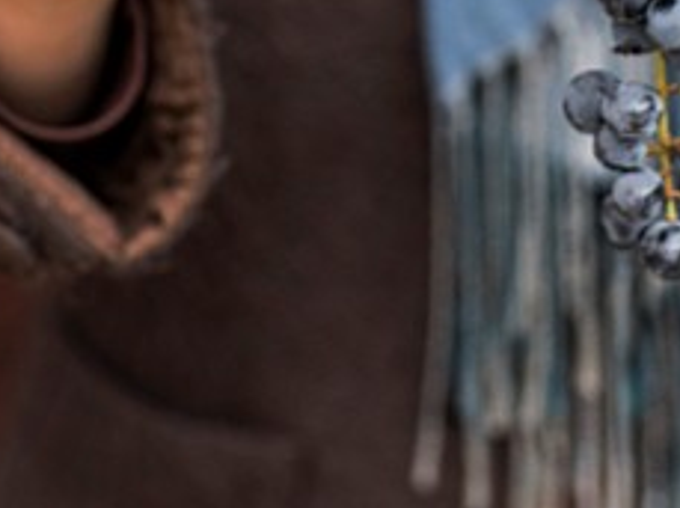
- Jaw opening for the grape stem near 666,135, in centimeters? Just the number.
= 0.3
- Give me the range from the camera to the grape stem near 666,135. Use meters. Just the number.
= 0.657
